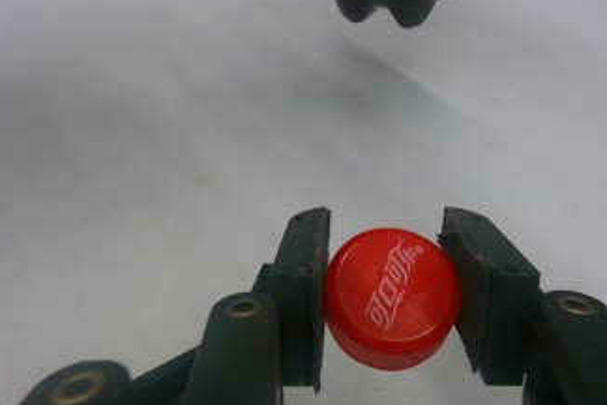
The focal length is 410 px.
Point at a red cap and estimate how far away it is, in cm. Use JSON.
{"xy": [394, 299], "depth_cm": 8.5}
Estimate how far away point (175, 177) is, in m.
0.21
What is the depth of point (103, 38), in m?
0.27
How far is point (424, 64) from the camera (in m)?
0.24
